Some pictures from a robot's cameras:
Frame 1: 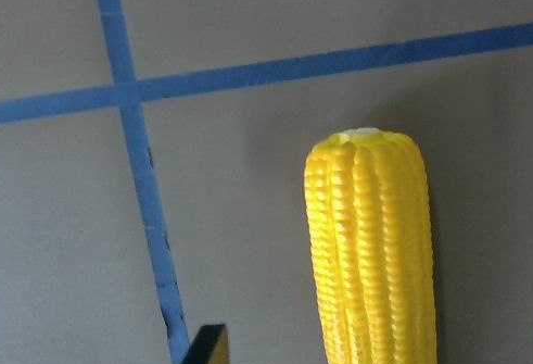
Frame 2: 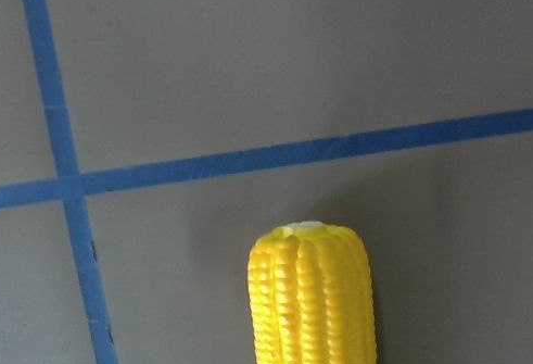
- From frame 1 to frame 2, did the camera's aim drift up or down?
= up
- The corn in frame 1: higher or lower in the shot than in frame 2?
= higher
